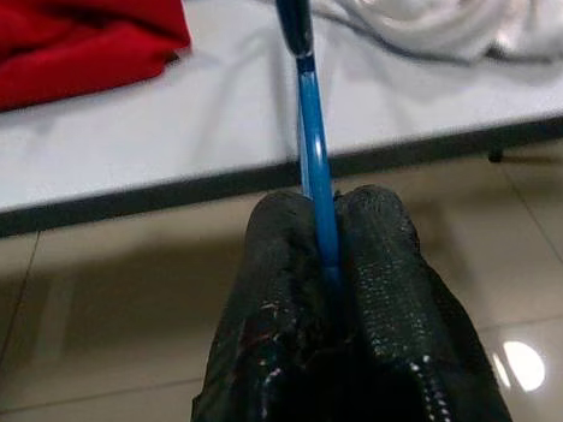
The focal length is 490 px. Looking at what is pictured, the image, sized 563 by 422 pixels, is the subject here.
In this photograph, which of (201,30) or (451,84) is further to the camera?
(201,30)

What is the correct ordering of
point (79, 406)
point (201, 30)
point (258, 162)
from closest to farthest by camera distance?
point (258, 162) → point (201, 30) → point (79, 406)

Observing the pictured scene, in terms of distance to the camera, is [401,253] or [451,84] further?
[451,84]

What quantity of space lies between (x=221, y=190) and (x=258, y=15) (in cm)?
11.8

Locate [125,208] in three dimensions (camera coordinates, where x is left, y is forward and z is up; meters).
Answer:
(0.060, 0.191, 0.001)

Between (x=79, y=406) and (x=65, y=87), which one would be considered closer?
(x=65, y=87)

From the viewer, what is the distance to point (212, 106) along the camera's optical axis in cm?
21.1

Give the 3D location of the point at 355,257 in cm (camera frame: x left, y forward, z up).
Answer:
(-1.0, 6.9, -0.6)

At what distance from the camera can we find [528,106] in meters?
0.193

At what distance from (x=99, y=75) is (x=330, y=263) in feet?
0.622

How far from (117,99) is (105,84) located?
1.5 centimetres

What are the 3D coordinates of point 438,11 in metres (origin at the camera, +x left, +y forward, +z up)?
(-0.067, 0.200, 0.085)

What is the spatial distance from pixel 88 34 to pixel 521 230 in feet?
3.251

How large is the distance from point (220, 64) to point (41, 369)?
872mm

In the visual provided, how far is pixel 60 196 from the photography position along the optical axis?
7.29 inches

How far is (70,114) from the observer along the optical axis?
0.213 meters

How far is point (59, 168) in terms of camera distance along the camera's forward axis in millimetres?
194

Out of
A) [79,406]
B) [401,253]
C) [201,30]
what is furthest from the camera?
[79,406]

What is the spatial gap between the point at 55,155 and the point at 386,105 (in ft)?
0.454

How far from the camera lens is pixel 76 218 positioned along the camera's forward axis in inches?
7.51

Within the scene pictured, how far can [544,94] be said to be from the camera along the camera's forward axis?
7.68 inches

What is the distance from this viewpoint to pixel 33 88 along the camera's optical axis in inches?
8.73

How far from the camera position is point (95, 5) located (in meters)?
0.220
